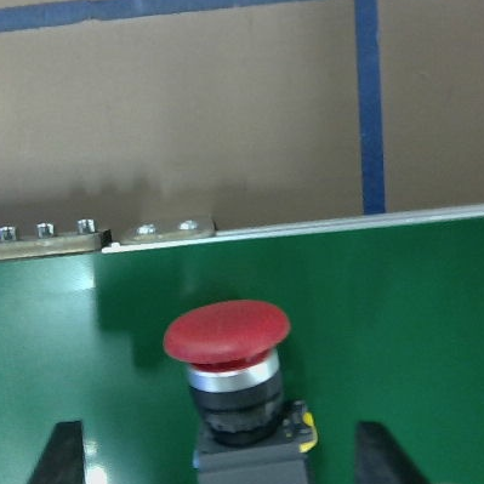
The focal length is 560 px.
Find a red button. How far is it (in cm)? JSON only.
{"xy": [232, 335], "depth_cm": 17.5}
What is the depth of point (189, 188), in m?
0.26
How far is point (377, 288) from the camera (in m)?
0.19
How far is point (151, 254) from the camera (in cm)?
19.3
